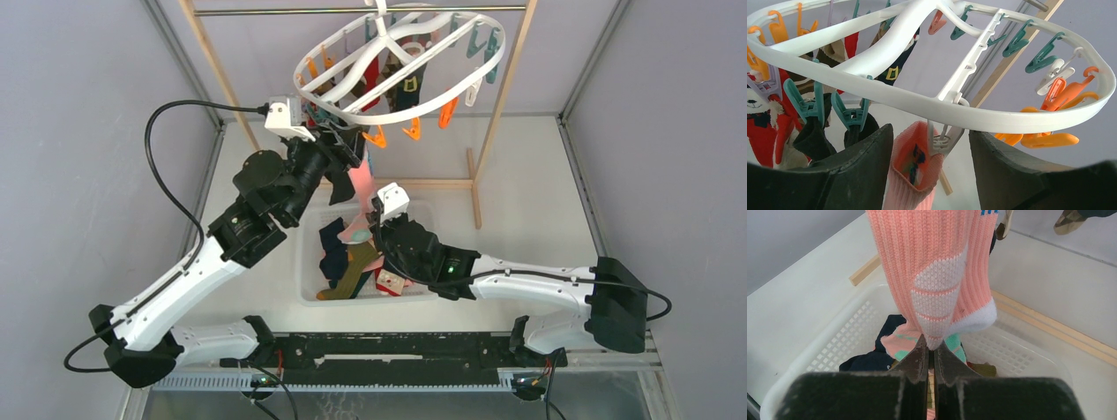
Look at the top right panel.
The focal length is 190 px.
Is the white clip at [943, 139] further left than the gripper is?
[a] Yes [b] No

[b]

